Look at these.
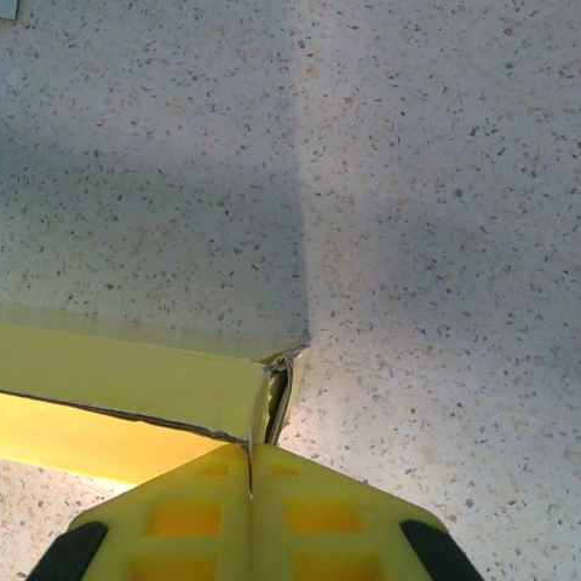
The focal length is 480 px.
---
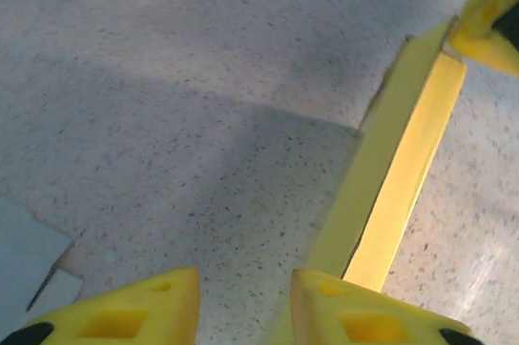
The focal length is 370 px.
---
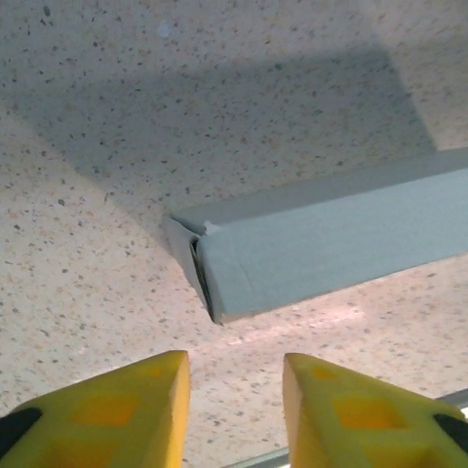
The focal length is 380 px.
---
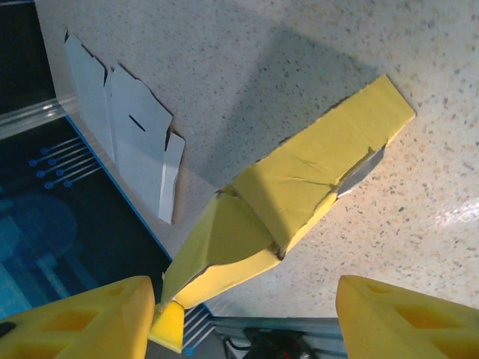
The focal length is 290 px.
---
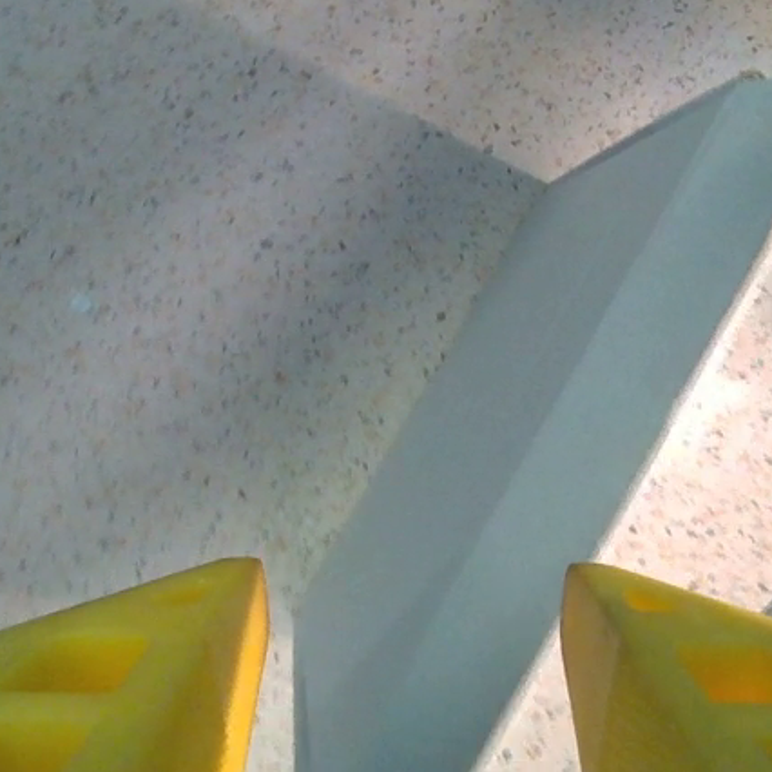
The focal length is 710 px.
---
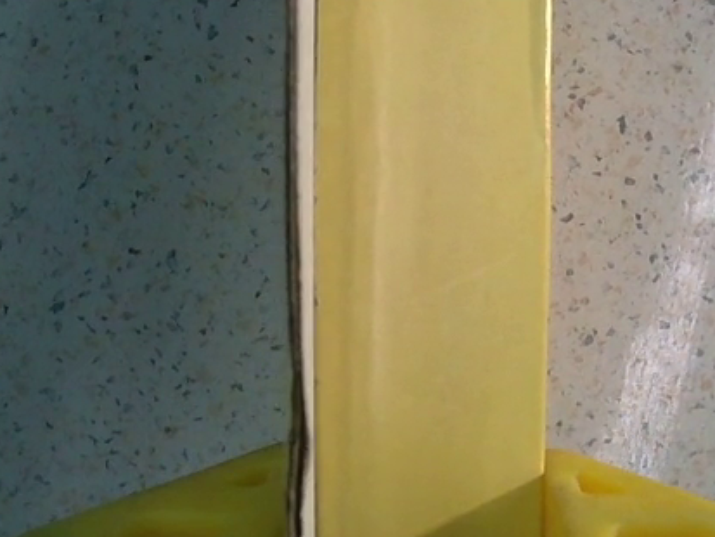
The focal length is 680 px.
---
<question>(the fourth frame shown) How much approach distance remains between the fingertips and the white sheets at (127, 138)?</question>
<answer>about 39.1cm</answer>
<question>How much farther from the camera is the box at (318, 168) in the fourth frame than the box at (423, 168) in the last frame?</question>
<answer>5.2cm</answer>
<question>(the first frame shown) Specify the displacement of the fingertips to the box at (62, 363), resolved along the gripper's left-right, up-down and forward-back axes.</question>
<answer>left: 4.2cm, up: 1.3cm, forward: 1.8cm</answer>
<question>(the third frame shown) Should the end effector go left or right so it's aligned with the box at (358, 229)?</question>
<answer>right</answer>
